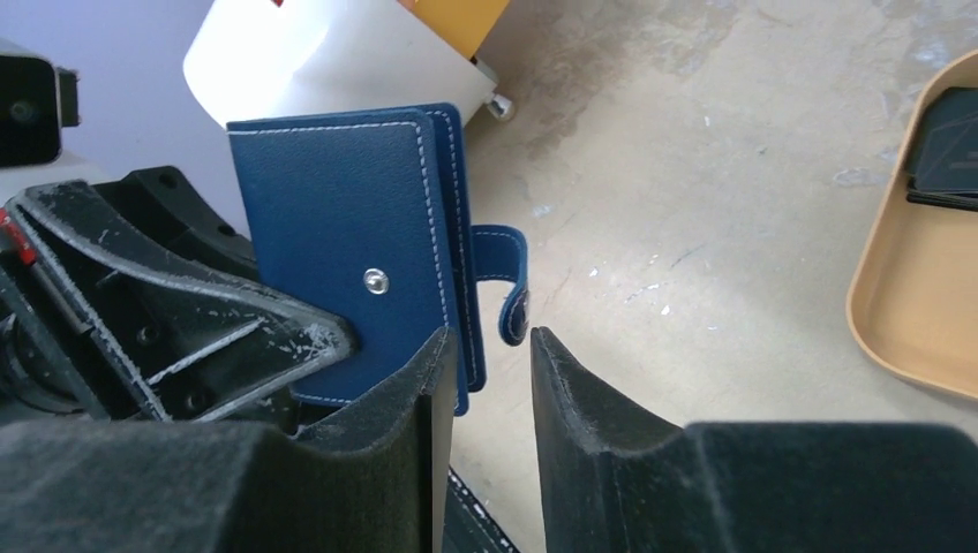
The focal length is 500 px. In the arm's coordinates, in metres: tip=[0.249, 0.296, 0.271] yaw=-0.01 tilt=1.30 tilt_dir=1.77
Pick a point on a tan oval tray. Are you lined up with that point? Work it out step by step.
Tan oval tray: at (911, 304)
Spot straight below the gripper: (718, 406)
Gap right in the picture ≈ 0.119 m
Gap up in the picture ≈ 0.050 m
Picture right, in the arm's axes = (cos(yaw), sin(yaw)) = (cos(-0.01), sin(-0.01)) = (1.000, -0.010)
Picture up, in the arm's axes = (-sin(yaw), cos(yaw)) = (0.010, 1.000)
Move = gap right × picture right + gap up × picture up = 0.119 × (1.000, -0.010) + 0.050 × (0.010, 1.000) = (0.119, 0.049) m
New position = tip + move = (0.249, 0.296) + (0.119, 0.049) = (0.368, 0.345) m
Length of the move = √(0.119² + 0.049²) = 0.129 m
Lined up (within 0.02 m)? 0.129 ≥ 0.02, so no
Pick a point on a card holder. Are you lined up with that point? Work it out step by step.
Card holder: at (371, 247)
Spot straight below the gripper: (718, 406)
Gap right in the picture ≈ -0.029 m
Gap up in the picture ≈ 0.028 m
Picture right, in the arm's axes = (cos(yaw), sin(yaw)) = (cos(-0.01), sin(-0.01)) = (1.000, -0.010)
Picture up, in the arm's axes = (-sin(yaw), cos(yaw)) = (0.010, 1.000)
Move = gap right × picture right + gap up × picture up = -0.029 × (1.000, -0.010) + 0.028 × (0.010, 1.000) = (-0.029, 0.028) m
New position = tip + move = (0.249, 0.296) + (-0.029, 0.028) = (0.220, 0.324) m
Length of the move = √((-0.029)² + 0.028²) = 0.040 m
Lined up (within 0.02 m)? 0.040 ≥ 0.02, so no
